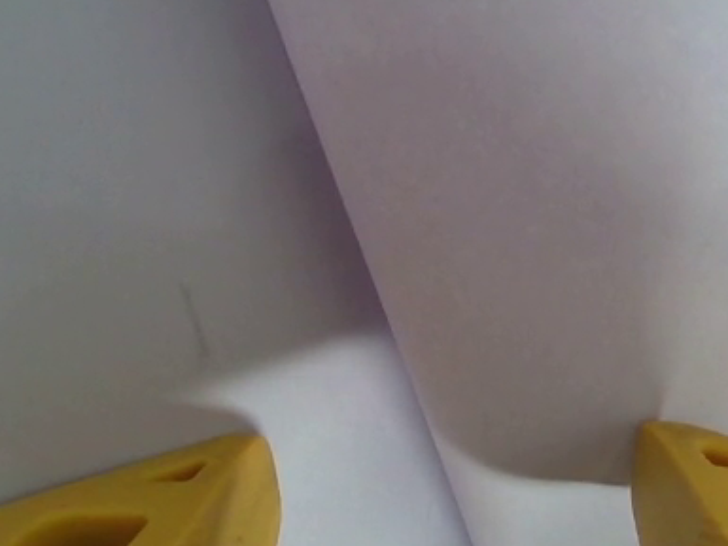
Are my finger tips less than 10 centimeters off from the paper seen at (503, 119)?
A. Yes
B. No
A
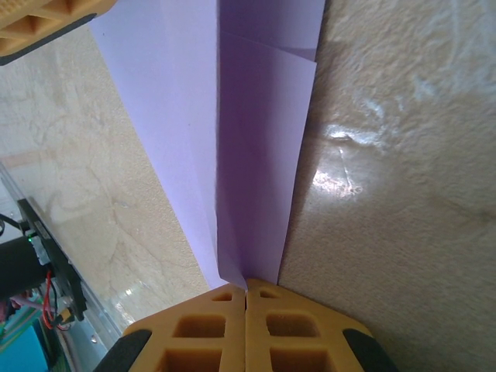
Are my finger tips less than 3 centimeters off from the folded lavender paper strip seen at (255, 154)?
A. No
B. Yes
A
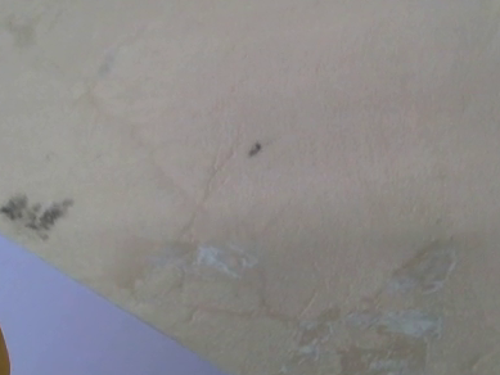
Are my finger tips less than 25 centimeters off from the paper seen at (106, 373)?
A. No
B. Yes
B
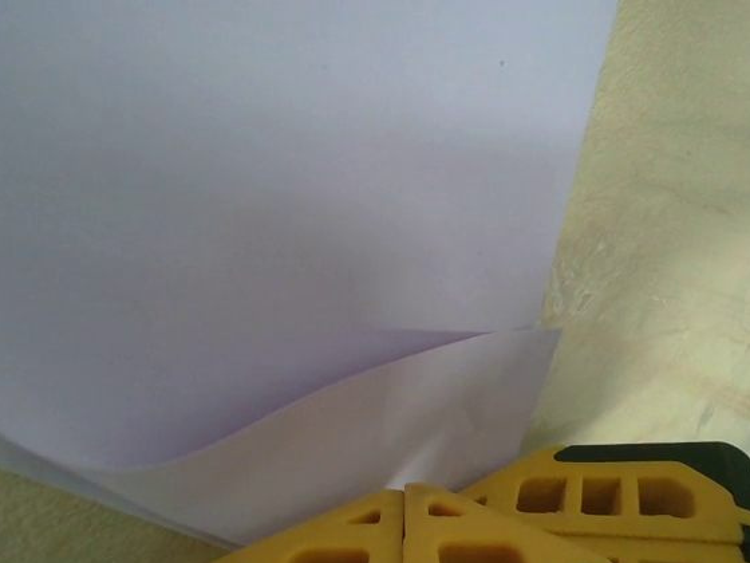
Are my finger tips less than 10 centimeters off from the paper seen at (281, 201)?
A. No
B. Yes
B
